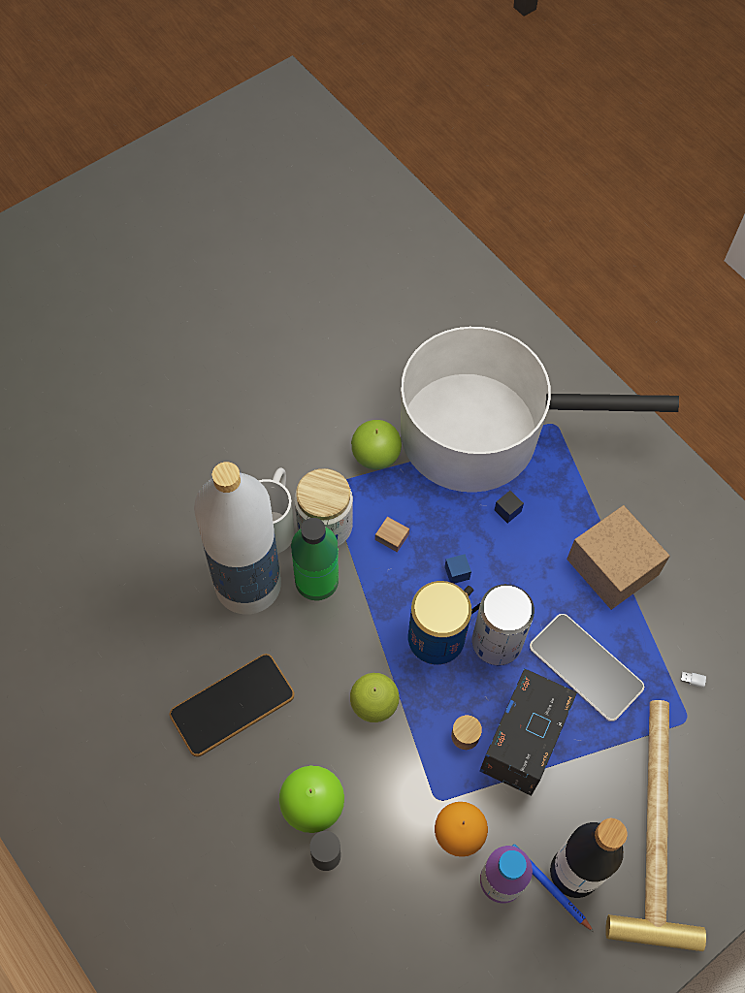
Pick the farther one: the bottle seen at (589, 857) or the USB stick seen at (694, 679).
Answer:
That's the USB stick.
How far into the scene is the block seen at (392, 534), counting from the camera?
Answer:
Looks like 1.61 m.
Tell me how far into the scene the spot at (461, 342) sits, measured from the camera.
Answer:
1.67 m.
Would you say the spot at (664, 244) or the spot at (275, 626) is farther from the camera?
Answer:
That's the spot at (664, 244).
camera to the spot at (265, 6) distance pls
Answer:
I'd estimate 2.99 m.
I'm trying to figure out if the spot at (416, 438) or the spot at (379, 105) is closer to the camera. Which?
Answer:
I'd say the spot at (416, 438).
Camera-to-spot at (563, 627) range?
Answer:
About 1.56 m from the camera.
